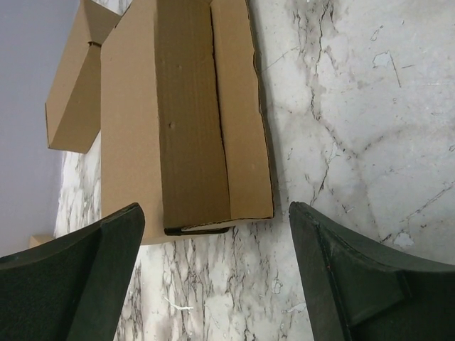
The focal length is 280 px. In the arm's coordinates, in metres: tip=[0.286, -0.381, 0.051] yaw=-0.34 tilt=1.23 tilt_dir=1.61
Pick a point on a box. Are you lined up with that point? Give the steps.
Box: at (183, 147)
Spot straight below the gripper: (252, 210)
Error right in the image: about -0.027 m
Error up in the image: about 0.039 m
Image right, in the arm's axes = (cos(yaw), sin(yaw)) = (cos(-0.34), sin(-0.34)) = (0.943, -0.333)
Image up, in the arm's axes = (-sin(yaw), cos(yaw)) = (0.333, 0.943)
Move = error right * image right + error up * image up = -0.027 * (0.943, -0.333) + 0.039 * (0.333, 0.943) = (-0.012, 0.046) m
Target = tip + move = (0.286, -0.381) + (-0.012, 0.046) = (0.274, -0.335) m
Distance to move = sqrt((-0.012)^2 + 0.046^2) = 0.048 m
Lined up (within 0.02 m)? 0.048 >= 0.02, so no
